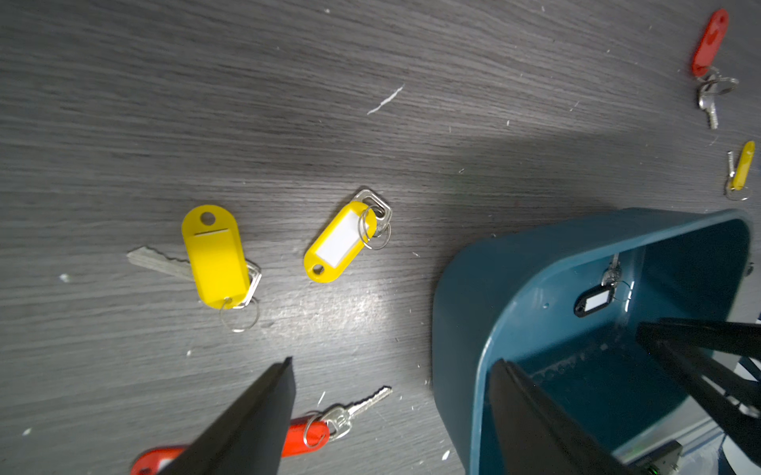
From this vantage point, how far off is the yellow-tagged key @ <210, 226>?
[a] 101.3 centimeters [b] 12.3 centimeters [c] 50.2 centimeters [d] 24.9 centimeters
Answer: [b]
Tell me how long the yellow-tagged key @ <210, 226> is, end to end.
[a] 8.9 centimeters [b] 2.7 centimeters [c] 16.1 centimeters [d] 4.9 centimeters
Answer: [d]
